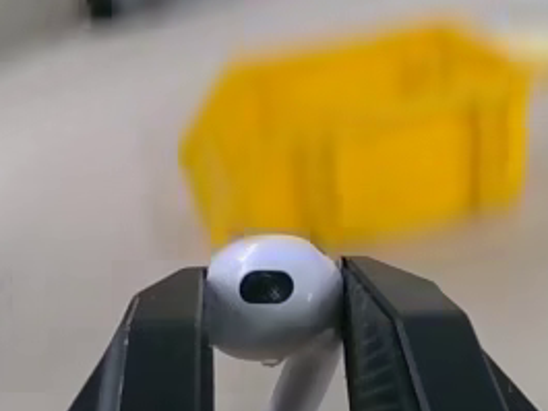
(1) Quick check: how far is the surface at (139, 356) from the single earbud seen at (271, 298) (inches)? No need to be exact. Just the number.
Solution: 1
(2) Quick check: how far is the surface at (292, 279) from the surface at (302, 184) (inches)? No need to be exact. Just the number.
Solution: 13
(3) Quick check: how far is the surface at (300, 219) from the surface at (290, 378) (inches)? No need to be exact. Just the number.
Solution: 13
(4) I need to know which of the single earbud seen at (271, 298) and the surface at (300, 219) is farther from the camera.
Solution: surface at (300, 219)
(5) Is the surface at (139, 356) in front of the surface at (302, 184), as seen from the camera? Yes or no?
Solution: yes
(6) Find the distance between the surface at (292, 279) and the camera. Use inches. No need to be exact. Just the number.
Solution: 4
(7) please estimate depth for the surface at (362, 356)
Use inches. No need to be exact. Just the number.
Solution: 3
(8) Report the depth value at the surface at (222, 333). Use inches. No need to be exact. Just the number.
Solution: 4
